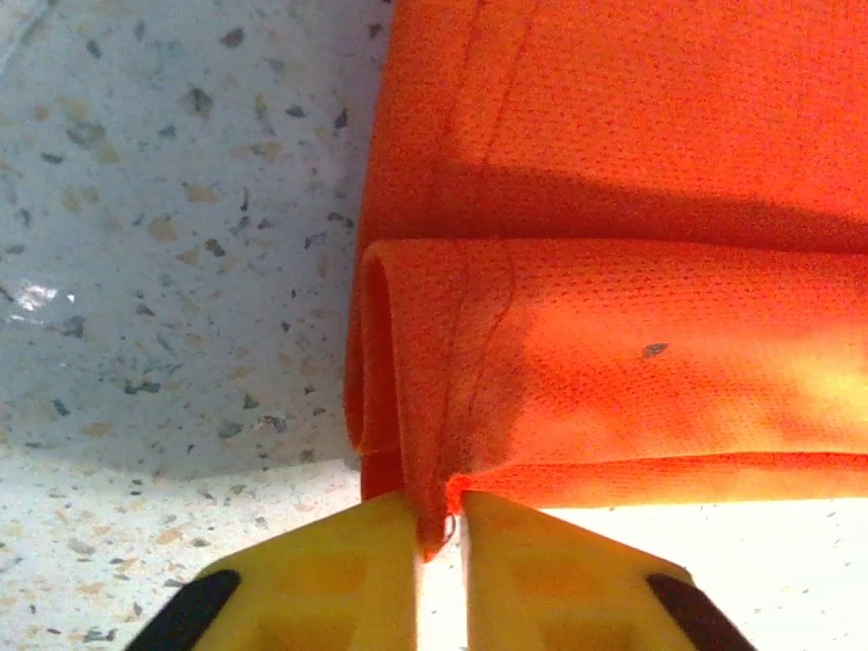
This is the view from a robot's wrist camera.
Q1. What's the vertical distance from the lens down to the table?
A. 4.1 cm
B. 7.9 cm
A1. B

